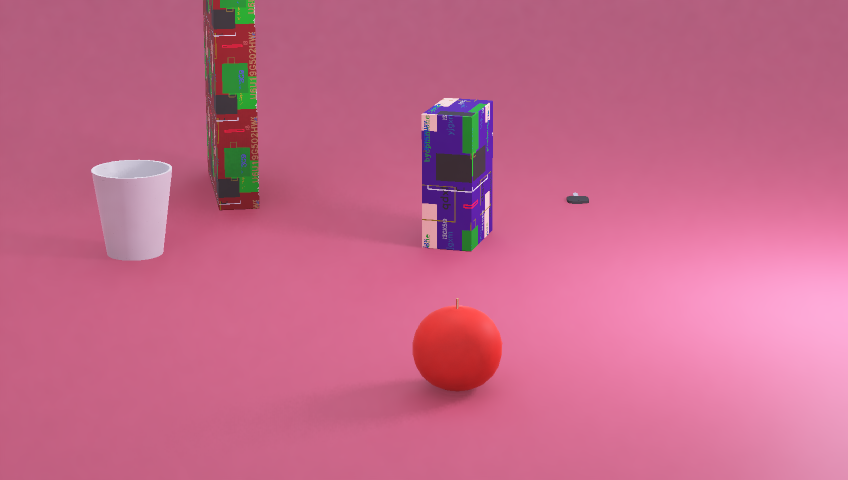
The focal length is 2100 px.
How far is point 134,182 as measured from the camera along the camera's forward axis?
234.7 centimetres

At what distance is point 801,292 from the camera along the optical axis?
225.9 centimetres

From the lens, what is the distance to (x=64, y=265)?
2.366 meters

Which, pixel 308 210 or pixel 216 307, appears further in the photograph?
pixel 308 210

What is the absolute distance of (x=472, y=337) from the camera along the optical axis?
1.921m

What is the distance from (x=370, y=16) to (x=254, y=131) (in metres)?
1.452

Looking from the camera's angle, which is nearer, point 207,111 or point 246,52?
point 246,52

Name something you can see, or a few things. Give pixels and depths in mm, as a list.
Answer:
- box [457,174]: 2397 mm

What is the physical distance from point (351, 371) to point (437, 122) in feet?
1.519

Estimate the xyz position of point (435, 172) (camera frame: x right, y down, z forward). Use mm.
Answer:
(13, -77, 2404)

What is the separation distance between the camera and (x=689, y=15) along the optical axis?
13.126 ft

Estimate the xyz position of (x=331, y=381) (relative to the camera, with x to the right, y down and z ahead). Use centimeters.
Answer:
(-8.7, 13.4, 198.5)

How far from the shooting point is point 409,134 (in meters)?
3.010

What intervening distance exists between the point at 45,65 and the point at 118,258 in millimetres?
1215

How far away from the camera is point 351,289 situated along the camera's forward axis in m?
2.274

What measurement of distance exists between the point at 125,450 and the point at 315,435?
0.166 metres

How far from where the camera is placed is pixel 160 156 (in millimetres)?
2881

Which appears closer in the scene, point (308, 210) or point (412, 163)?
point (308, 210)
